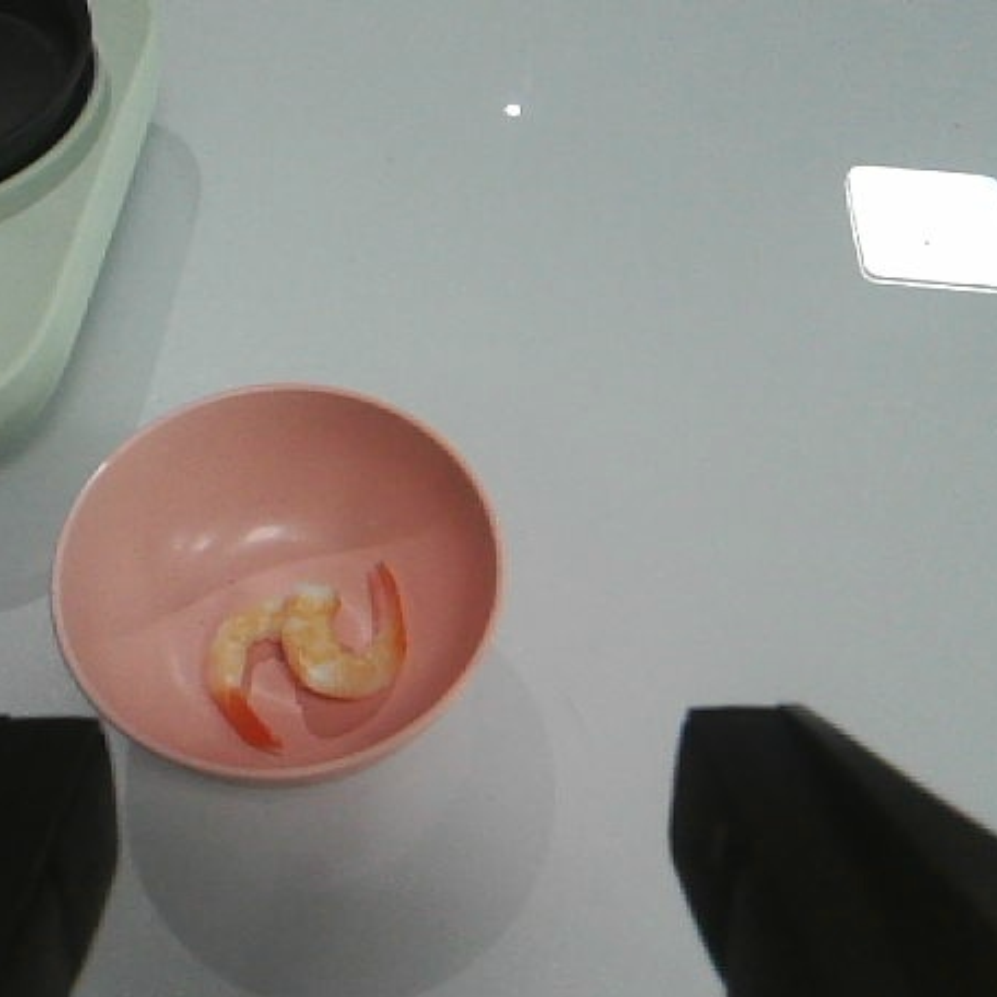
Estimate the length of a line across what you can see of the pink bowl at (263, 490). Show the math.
Actual span ≈ 13.2 cm
Edges: (53, 582), (499, 582)
Span in pixels = 499 - 53 = 446 px
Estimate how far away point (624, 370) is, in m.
0.441
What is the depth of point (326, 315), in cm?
45.7
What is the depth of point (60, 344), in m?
0.384
